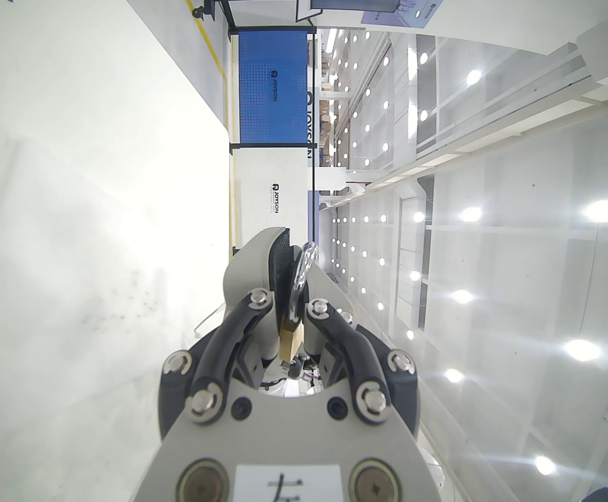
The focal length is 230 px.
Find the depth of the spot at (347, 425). about 0.06 metres
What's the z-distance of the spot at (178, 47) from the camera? about 1.57 metres
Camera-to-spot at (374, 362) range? about 0.07 metres
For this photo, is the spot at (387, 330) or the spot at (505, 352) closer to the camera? the spot at (505, 352)
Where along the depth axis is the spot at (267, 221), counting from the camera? about 3.10 metres
